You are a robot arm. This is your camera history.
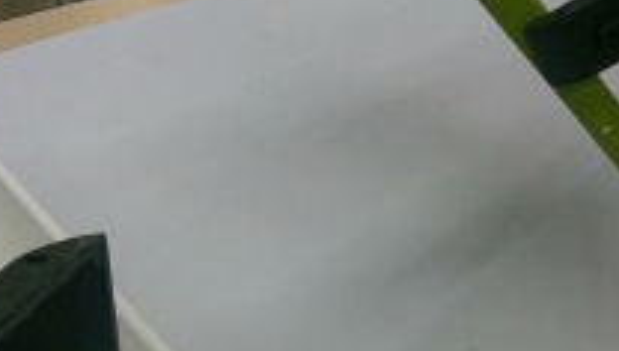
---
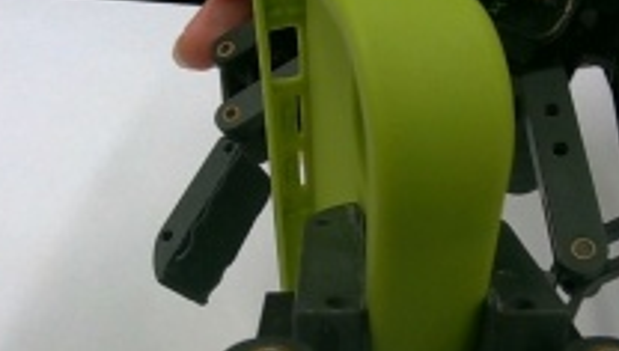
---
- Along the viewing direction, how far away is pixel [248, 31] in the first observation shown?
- 47.2cm
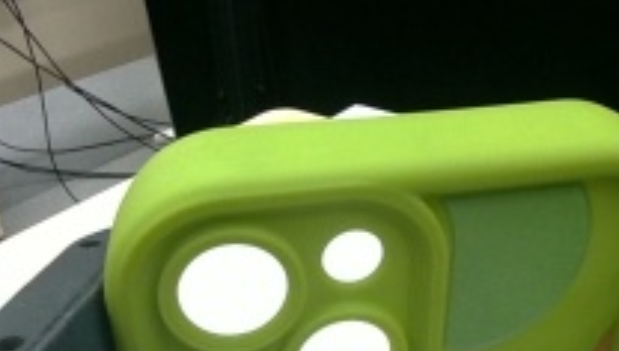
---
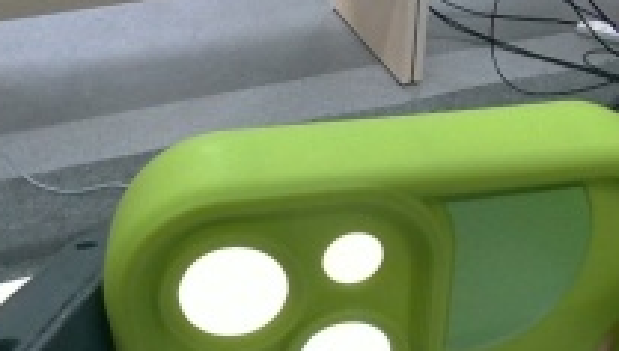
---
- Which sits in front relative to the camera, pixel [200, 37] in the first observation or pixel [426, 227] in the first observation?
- pixel [426, 227] in the first observation
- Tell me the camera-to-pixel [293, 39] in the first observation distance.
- 46.2cm
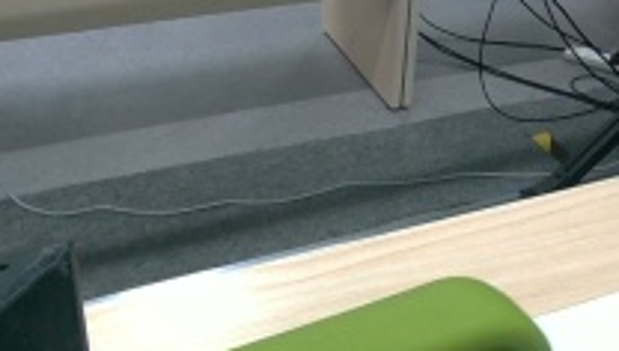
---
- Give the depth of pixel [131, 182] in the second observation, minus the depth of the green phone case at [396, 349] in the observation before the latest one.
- 25.3cm
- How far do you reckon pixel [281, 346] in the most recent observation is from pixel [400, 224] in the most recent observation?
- 130.0cm
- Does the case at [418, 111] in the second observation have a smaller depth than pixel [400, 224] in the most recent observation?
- yes
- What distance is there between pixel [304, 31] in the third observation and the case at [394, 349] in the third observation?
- 132.3cm
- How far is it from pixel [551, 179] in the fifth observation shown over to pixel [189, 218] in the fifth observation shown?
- 79.0cm
